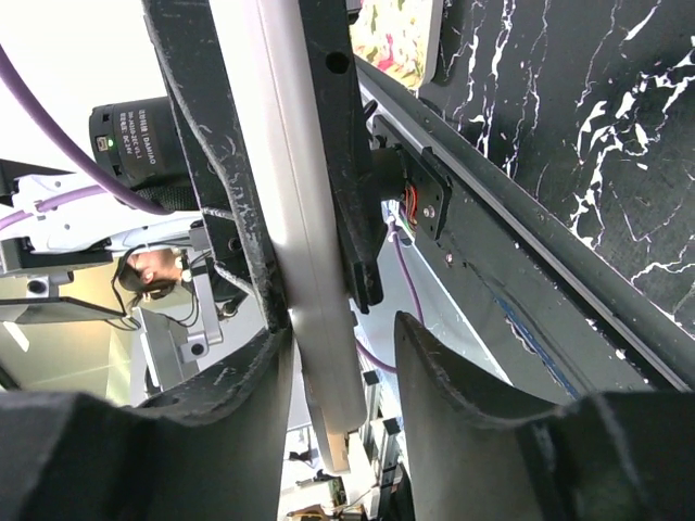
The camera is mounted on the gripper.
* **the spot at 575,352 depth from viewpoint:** 309 mm
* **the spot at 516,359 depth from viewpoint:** 376 mm
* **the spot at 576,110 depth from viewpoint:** 268 mm
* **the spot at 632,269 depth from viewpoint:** 252 mm
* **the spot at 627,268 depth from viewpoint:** 256 mm
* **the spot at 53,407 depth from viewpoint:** 33 mm
